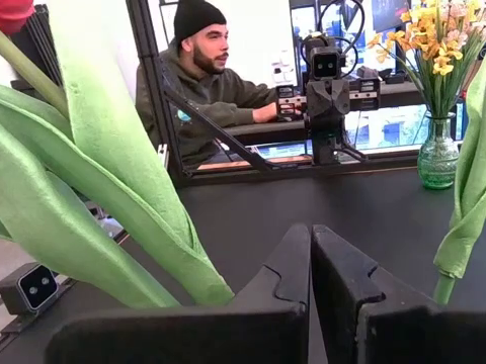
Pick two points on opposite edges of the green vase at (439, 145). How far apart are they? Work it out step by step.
Physical size ~ 12.9 cm
Edge pixels: (433, 188), (443, 118)
Size in pixels = sqrt((443 - 433)**2 + (188 - 118)**2) = 71 px
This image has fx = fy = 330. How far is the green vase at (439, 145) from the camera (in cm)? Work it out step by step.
Distance = focal length * physical size / size in pixels = 330 * 12.9 / 71 = 60.0 cm
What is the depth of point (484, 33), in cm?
54.0
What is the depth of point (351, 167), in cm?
75.1
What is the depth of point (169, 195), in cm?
9.4
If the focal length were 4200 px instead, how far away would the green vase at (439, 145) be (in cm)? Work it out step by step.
Distance = focal length * physical size / size in pixels = 4200 * 12.9 / 71 = 763.1 cm
